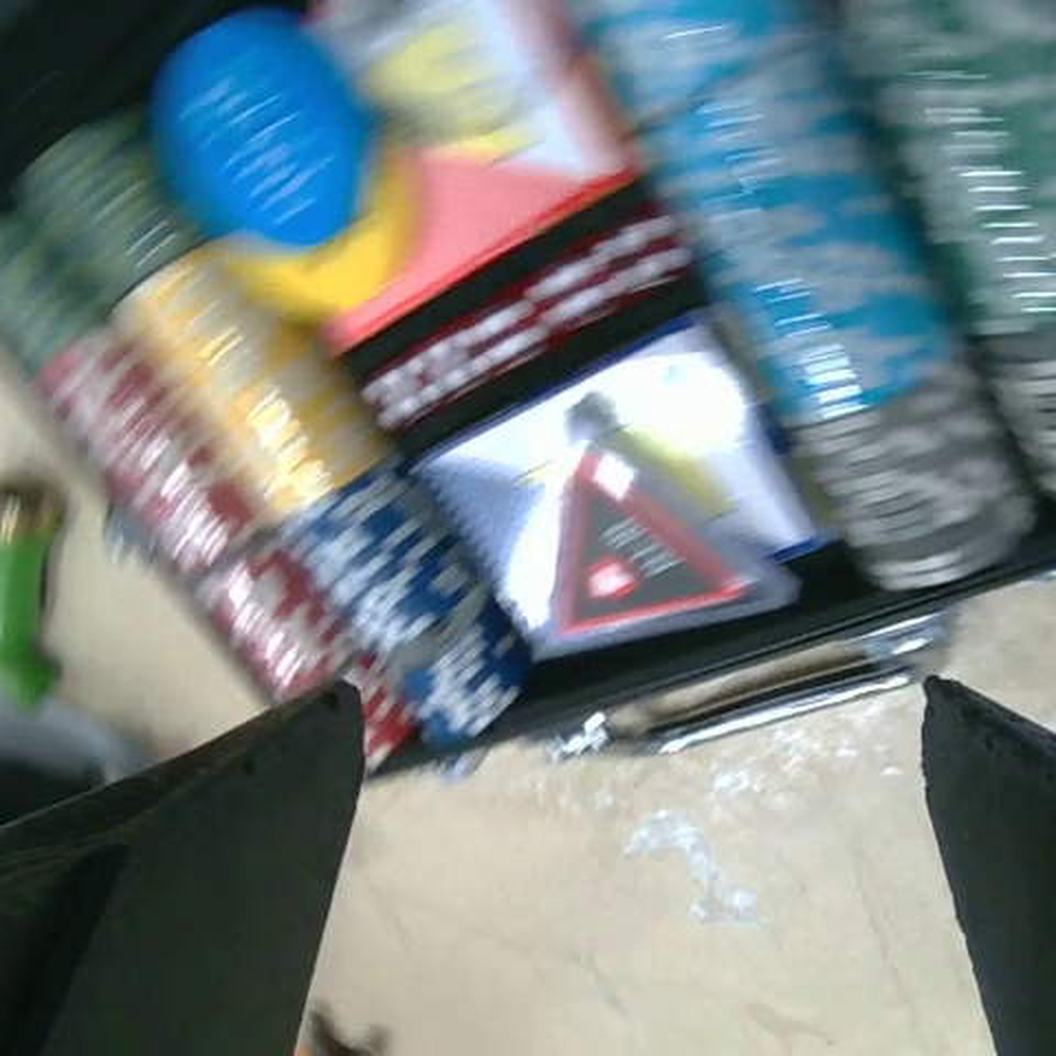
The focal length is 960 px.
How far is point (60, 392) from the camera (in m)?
0.262
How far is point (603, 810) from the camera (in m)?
0.340
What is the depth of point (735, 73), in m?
0.181
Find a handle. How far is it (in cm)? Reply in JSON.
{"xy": [876, 676], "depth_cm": 28.1}
